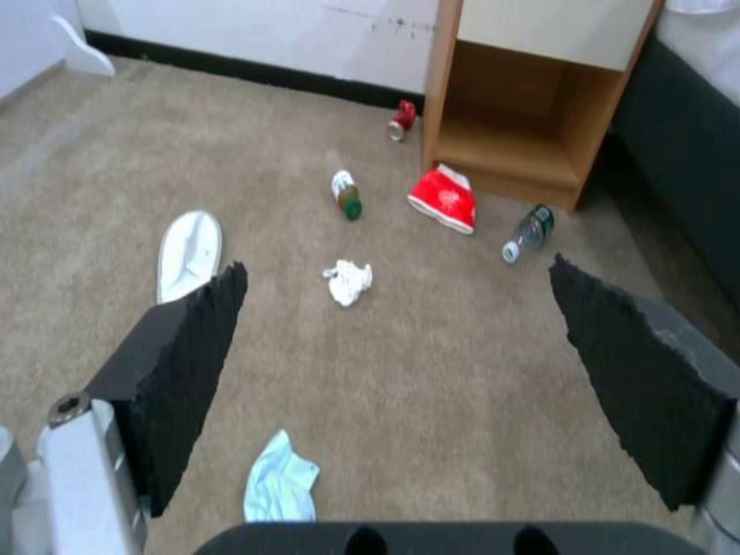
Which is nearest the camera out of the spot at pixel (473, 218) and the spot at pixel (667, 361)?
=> the spot at pixel (667, 361)
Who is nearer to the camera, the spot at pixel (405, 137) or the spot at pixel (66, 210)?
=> the spot at pixel (66, 210)
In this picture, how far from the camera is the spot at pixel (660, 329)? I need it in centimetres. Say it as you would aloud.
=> eight centimetres
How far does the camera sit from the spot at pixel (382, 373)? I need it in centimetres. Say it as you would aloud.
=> sixty-three centimetres
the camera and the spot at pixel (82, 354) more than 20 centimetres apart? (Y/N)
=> Y
